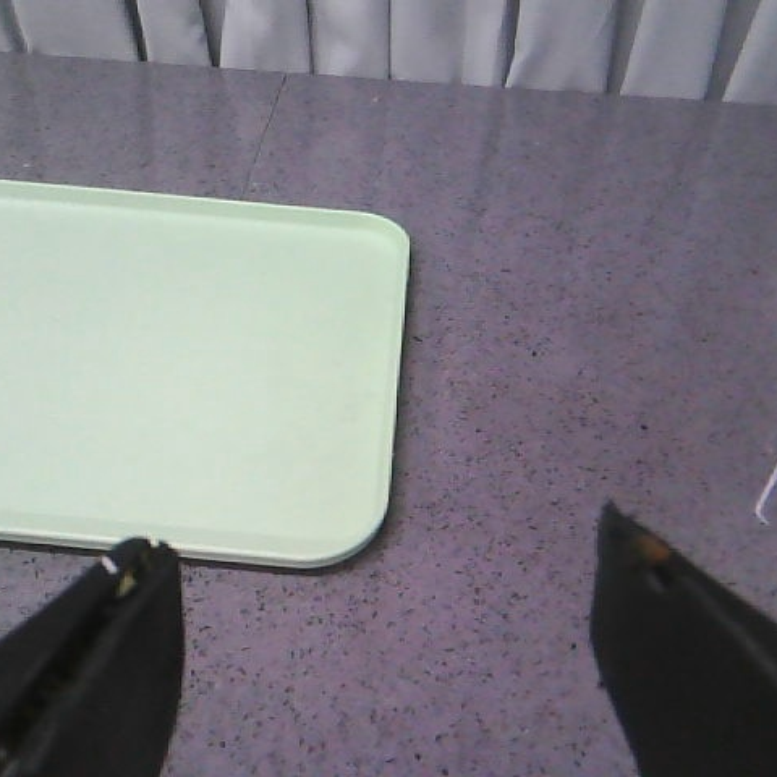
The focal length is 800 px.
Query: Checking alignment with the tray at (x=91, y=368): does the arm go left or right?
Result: Left.
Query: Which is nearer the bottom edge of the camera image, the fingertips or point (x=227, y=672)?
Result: Point (x=227, y=672).
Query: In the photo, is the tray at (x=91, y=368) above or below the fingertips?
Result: Above.
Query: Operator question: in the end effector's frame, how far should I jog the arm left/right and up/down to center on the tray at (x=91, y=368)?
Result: Left 5.6 inches, then down 2.7 inches.
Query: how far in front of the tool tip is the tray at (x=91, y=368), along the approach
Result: ~10.9 inches.
